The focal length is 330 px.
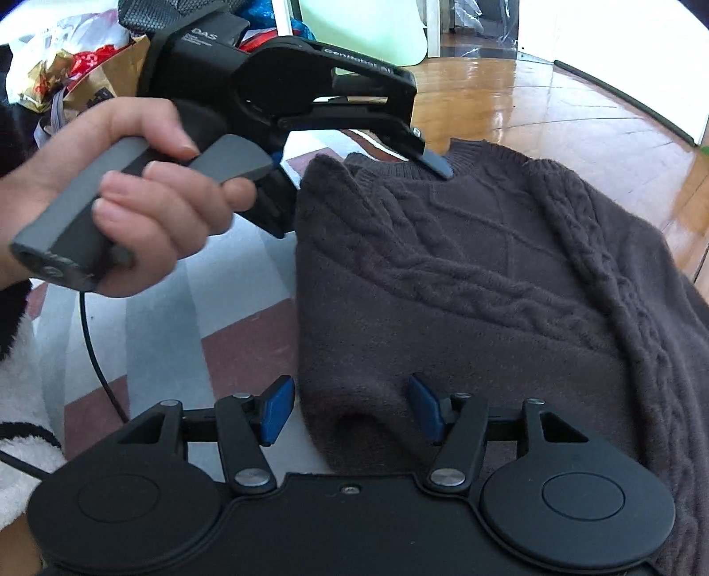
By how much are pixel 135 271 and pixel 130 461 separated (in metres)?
0.093

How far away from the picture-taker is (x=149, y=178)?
0.110m

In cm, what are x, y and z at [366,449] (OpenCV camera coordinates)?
(0.8, 6.3, 14.0)

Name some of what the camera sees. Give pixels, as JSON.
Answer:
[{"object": "black cable", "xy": [91, 355]}]

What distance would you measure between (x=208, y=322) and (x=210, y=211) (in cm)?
11.8

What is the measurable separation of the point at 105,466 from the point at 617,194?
0.531 m

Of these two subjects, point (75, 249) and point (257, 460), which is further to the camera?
point (75, 249)

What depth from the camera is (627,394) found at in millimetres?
133

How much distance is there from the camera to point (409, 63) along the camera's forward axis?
0.671 meters

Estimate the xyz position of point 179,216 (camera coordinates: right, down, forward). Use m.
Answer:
(-0.070, -0.038, 0.119)

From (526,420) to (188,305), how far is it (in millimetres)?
244

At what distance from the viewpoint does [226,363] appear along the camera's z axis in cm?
20.6

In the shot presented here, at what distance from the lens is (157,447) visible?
0.207 ft

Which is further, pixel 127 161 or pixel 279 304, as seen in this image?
pixel 279 304

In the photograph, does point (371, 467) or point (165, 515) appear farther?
point (371, 467)

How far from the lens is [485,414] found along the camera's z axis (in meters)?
0.083

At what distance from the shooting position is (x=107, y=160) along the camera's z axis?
0.346 feet

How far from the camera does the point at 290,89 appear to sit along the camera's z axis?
0.432 ft
